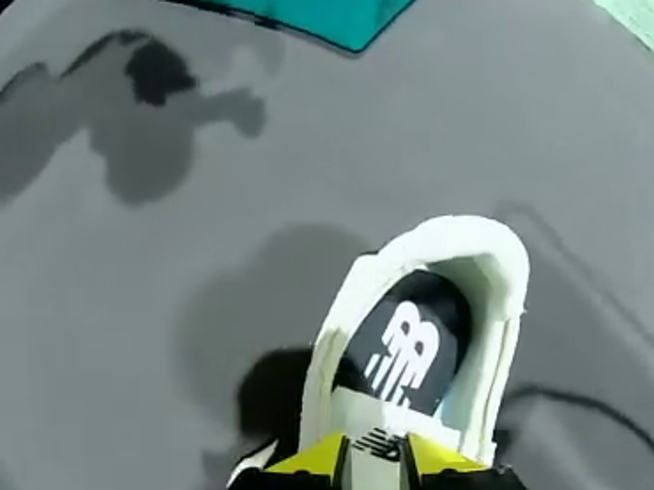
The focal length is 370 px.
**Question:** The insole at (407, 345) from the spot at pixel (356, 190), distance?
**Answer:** 11.8 cm.

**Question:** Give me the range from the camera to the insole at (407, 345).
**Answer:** 18.1 cm.

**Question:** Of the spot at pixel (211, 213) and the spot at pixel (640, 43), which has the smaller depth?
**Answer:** The spot at pixel (211, 213).

